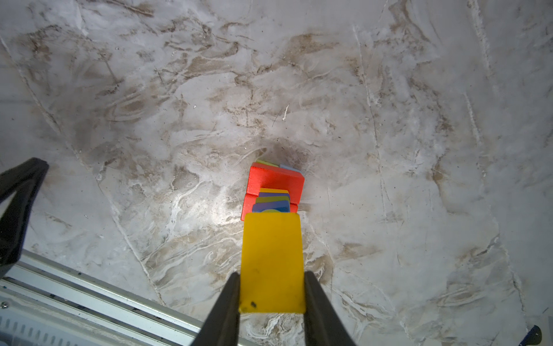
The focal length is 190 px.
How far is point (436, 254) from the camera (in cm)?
27.7
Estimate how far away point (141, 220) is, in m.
0.261
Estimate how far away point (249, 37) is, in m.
0.224
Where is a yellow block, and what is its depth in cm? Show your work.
Location: (271, 272)
Edges: (241, 262), (303, 263)
Apparent size = √((303 − 241)² + (263 − 262)²) = 62 px
Real size ≈ 2.8 cm
Depth = focal length × real size / apparent size = 190 × 2.8 / 62 = 8.6 cm
